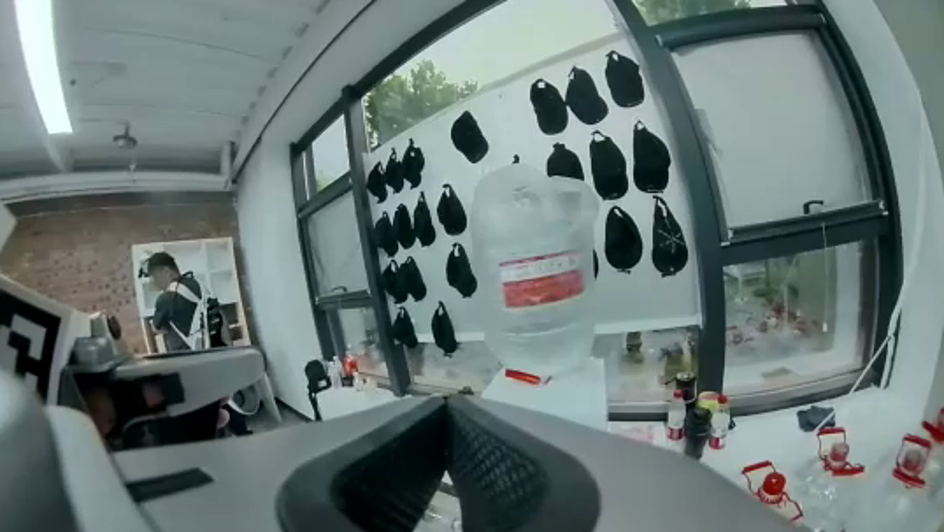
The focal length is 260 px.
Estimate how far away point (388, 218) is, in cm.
159.5
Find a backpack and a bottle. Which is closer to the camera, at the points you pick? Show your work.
Backpack: at (650, 151), depth ≈ 80.0 cm
Bottle: at (532, 222), depth ≈ 51.9 cm
Compare the depths: 51.9 < 80.0
Closer to the camera: bottle
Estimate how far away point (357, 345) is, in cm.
204.5
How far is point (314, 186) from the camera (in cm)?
209.6
